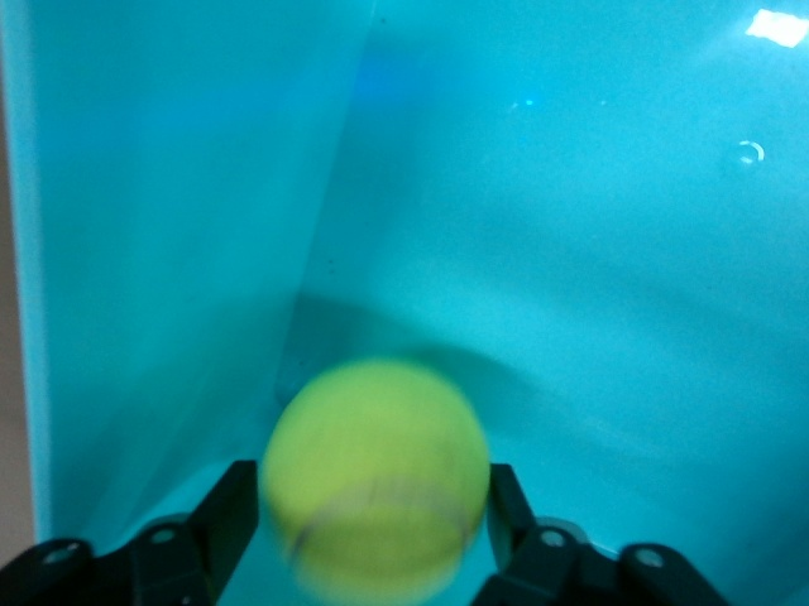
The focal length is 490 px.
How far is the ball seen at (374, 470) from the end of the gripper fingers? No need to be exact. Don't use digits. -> Three centimetres.
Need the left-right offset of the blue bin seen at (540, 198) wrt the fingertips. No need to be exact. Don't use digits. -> Five centimetres right.
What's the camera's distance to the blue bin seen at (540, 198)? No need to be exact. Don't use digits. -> Fifteen centimetres.
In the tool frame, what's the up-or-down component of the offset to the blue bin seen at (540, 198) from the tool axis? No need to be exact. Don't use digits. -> Nine centimetres up.
